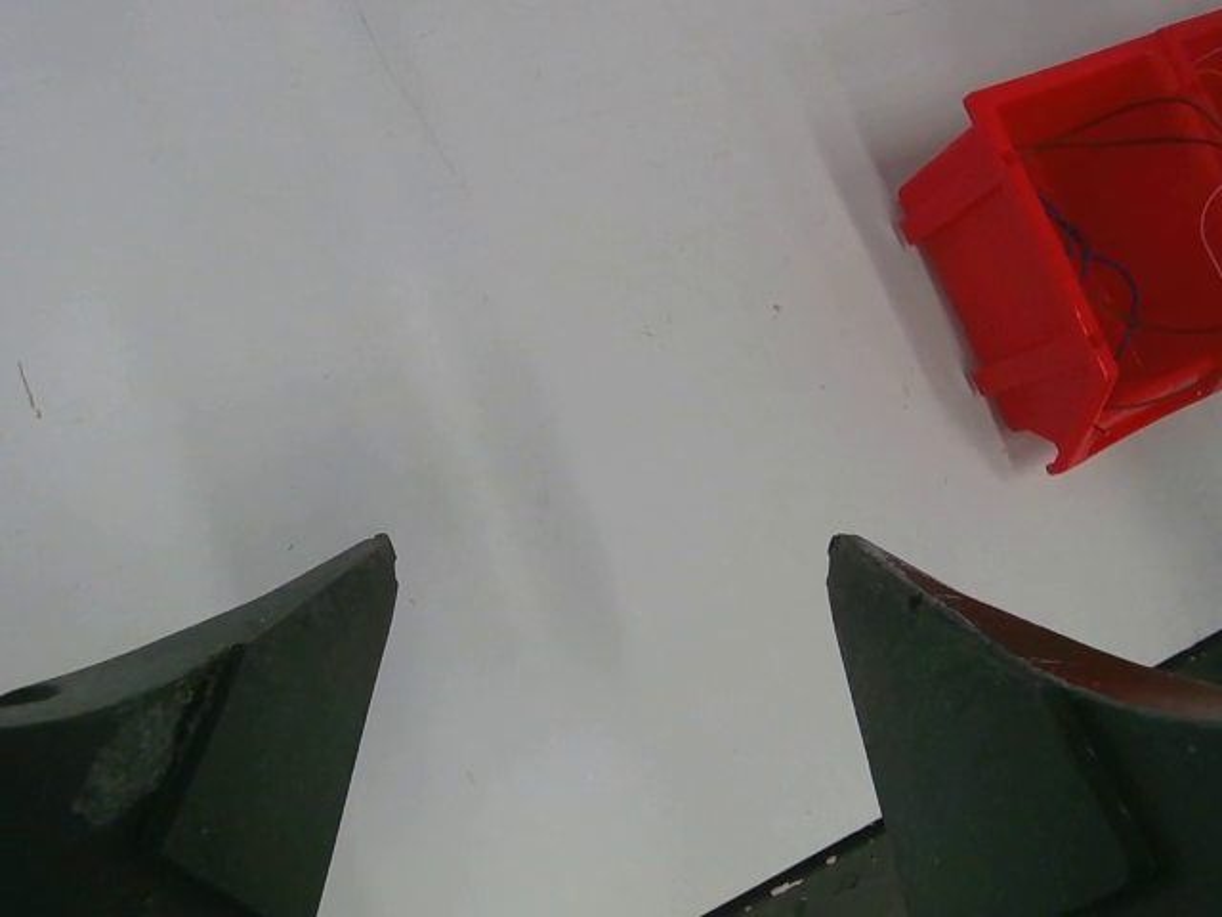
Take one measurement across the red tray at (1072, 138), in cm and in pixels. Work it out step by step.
Real span ≈ 18.0 cm
Edge pixels: (1045, 70), (1161, 417)
Apparent span = √((1161 − 1045)² + (417 − 70)²) = 366 px
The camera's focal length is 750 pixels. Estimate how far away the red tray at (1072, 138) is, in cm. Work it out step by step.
Depth = focal length × real span / apparent span = 750 × 18.0 / 366 = 36.9 cm
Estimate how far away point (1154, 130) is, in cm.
37.1
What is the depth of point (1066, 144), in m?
0.404
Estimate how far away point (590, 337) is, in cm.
36.0
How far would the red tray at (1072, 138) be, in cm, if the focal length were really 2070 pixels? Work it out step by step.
Depth = focal length × real span / apparent span = 2070 × 18.0 / 366 = 101.8 cm
